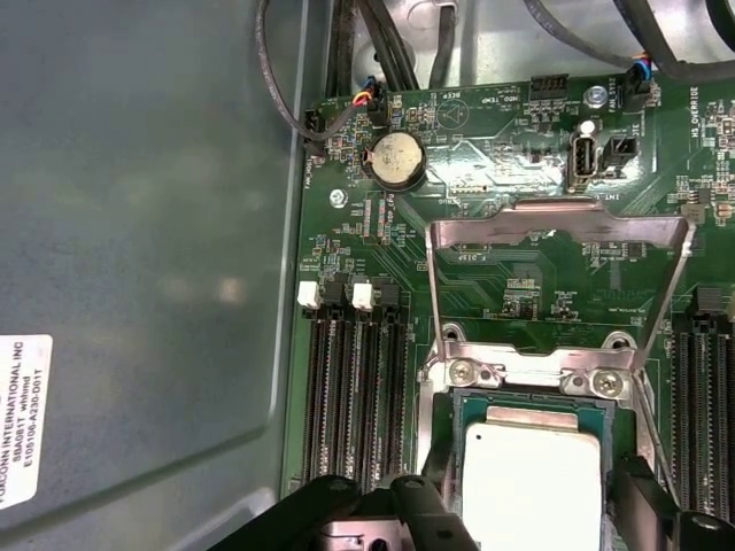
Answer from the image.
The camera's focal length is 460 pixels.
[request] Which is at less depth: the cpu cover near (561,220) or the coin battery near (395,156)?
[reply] It's the cpu cover.
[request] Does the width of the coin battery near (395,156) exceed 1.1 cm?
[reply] yes
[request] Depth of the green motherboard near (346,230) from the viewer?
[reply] 17.5 cm from the camera.
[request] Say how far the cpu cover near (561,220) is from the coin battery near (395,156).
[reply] 6.2 cm
